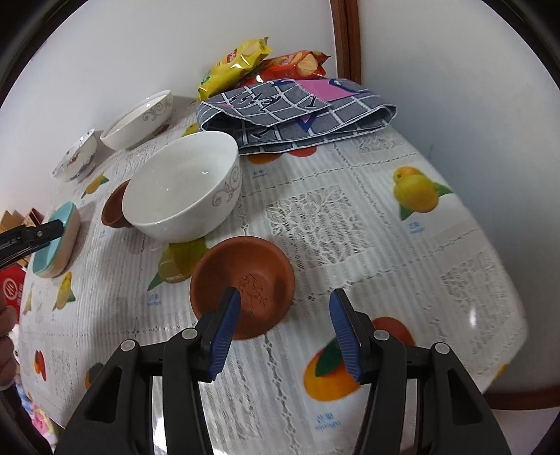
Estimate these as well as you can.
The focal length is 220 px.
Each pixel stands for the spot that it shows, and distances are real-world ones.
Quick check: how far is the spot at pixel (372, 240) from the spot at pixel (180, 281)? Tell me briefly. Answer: 17.0 cm
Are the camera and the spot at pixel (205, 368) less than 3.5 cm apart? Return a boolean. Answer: false
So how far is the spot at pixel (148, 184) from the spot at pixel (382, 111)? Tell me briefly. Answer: Around 28.3 cm.
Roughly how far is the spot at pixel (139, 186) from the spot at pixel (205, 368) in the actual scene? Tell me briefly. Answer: It's about 19.5 cm.
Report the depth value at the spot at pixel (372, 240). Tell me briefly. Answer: Estimated at 16.9 cm.
